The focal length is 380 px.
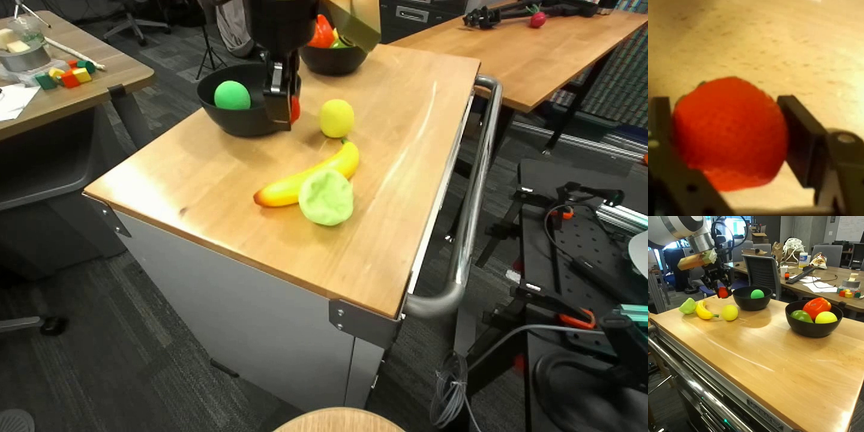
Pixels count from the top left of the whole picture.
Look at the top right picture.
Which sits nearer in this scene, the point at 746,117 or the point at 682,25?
the point at 746,117

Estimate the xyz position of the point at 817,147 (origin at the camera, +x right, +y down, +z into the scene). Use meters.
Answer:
(0.021, 0.014, 0.142)

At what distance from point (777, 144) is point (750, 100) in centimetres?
1.9

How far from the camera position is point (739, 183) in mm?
144

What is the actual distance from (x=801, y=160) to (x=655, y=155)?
62mm

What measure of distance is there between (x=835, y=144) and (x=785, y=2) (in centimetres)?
9.2

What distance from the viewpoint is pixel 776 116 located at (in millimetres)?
150

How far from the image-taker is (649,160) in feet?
0.354

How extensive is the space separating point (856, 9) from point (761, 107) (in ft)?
0.275

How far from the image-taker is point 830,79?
0.709ft

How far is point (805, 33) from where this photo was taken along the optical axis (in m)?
0.205

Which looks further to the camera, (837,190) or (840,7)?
(840,7)

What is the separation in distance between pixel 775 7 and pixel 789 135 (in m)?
0.073

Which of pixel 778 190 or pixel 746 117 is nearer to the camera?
pixel 746 117

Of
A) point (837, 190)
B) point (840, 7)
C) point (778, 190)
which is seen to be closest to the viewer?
point (837, 190)

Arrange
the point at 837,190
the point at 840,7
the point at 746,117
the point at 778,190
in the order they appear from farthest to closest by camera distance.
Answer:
1. the point at 778,190
2. the point at 840,7
3. the point at 746,117
4. the point at 837,190

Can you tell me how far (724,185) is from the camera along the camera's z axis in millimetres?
144

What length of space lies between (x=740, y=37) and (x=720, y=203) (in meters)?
0.131

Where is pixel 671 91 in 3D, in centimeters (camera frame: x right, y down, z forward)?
(-5.0, -1.0, 22.4)

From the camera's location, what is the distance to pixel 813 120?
0.153 m

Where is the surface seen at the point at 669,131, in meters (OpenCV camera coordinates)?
(-0.031, 0.009, 0.136)

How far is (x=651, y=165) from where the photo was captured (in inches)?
4.12

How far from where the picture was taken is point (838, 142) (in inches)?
5.29
